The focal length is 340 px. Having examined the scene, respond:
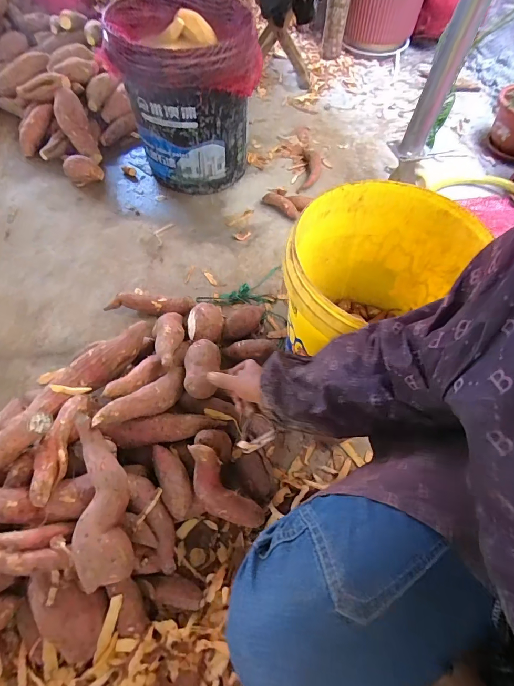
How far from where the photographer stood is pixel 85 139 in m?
1.047

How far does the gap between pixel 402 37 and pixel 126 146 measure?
52.37 inches

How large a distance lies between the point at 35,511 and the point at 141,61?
884mm

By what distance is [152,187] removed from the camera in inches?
41.48

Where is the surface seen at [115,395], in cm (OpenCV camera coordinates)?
(-23.0, 8.7, 56.0)

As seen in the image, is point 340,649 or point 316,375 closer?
point 340,649

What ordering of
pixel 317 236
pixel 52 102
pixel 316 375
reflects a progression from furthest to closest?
1. pixel 52 102
2. pixel 317 236
3. pixel 316 375

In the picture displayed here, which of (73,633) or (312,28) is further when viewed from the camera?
(312,28)

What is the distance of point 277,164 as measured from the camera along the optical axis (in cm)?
112.8

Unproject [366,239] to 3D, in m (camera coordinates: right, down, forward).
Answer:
(0.214, -0.201, 0.655)

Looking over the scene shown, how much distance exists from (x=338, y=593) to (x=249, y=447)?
28.6 centimetres

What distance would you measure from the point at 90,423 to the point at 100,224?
2.231ft

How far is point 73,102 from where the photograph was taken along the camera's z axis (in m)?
1.036

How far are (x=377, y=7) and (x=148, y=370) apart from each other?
1.687 m

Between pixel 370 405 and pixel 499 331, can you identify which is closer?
pixel 499 331

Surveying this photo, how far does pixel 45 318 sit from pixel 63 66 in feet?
2.997

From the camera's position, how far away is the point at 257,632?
0.702ft

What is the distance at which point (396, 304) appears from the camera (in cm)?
74.0

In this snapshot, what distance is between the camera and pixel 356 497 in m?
0.287

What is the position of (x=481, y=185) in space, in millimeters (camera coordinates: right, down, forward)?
(709, -494, 1052)

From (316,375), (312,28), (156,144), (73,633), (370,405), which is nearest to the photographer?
(370,405)

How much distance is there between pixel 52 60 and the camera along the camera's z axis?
1.117 m

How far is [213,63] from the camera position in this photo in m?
0.749
